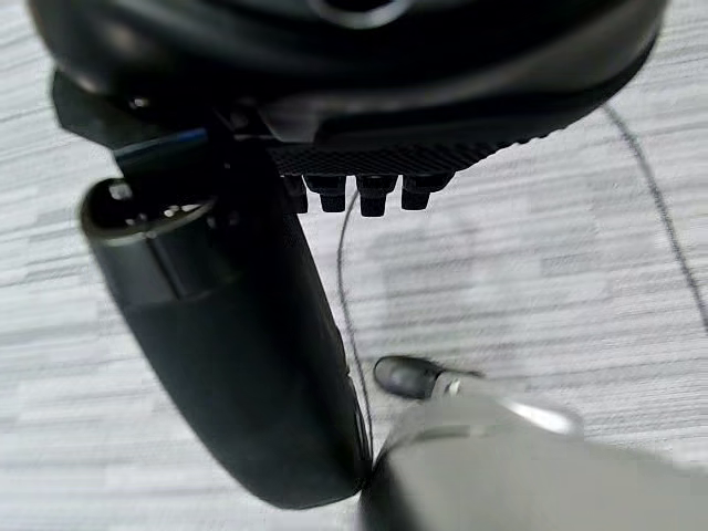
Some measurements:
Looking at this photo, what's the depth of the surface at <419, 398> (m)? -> Depth: 0.580 metres.
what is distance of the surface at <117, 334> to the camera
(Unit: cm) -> About 69.7 centimetres.
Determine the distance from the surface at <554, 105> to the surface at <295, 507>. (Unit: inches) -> Roughly 4.5 inches in a straight line.
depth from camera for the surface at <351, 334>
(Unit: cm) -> The camera is 61.8 centimetres from the surface at <351, 334>.
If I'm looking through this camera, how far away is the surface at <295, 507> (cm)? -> Close to 9.5 centimetres.
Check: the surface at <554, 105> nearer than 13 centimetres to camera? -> yep
